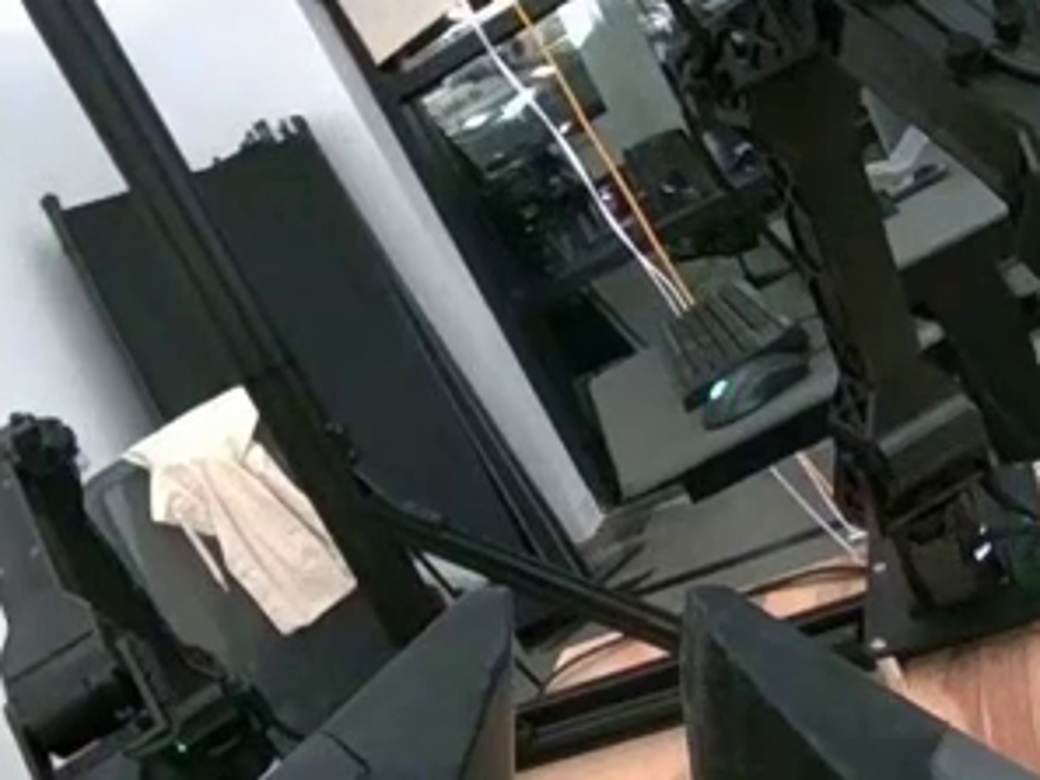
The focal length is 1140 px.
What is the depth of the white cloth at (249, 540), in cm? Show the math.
Actual span ≈ 42.9 cm
Edge pixels: (179, 421), (300, 626)
Span in the image = √((300 - 179)² + (626 - 421)²) = 238 px
Distance = focal length · actual span / span in the image = 1140 · 42.9 / 238 = 205.5 cm
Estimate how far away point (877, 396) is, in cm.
66.3
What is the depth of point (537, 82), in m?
3.522
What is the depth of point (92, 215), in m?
3.355
